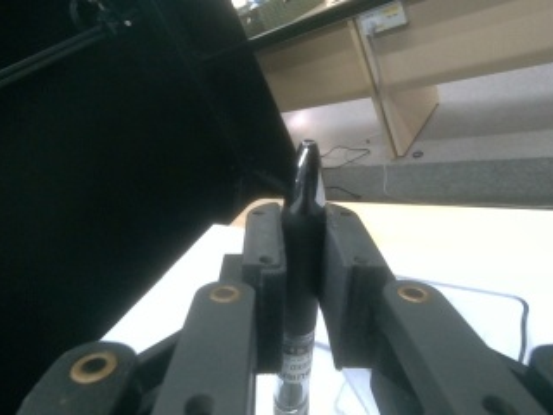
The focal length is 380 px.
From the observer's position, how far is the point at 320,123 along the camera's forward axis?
8.627ft

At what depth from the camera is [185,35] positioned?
1.345m

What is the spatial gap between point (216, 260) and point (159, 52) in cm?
111.1

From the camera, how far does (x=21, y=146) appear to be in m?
1.057

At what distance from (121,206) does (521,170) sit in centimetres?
147.6

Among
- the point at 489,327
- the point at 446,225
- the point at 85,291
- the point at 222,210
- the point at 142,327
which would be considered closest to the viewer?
the point at 489,327

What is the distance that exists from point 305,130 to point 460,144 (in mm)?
1148

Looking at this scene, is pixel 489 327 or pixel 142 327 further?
pixel 142 327

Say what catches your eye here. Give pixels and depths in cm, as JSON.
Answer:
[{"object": "black pen", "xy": [301, 251], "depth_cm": 9.4}]

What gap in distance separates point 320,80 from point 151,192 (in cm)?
98.0

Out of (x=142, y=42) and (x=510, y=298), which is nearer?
(x=510, y=298)

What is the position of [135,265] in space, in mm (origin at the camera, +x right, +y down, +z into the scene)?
(-502, 206, 1318)

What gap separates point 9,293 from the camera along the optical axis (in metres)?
1.034

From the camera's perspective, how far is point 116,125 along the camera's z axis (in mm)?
1262

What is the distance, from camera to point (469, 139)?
1.748m

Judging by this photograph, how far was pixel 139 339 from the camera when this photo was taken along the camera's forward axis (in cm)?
45.5

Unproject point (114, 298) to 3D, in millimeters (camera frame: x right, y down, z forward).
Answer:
(-555, 311, 1265)

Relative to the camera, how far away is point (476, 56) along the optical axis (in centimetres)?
142.0
